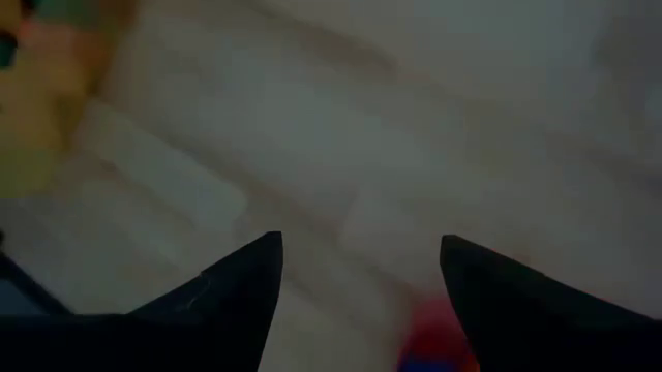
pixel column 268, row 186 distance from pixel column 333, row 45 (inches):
4.6
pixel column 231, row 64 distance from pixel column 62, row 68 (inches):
5.9
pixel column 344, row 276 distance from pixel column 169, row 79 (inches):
8.9
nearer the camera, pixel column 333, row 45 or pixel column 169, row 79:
pixel column 333, row 45
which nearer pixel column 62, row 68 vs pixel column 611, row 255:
pixel column 611, row 255
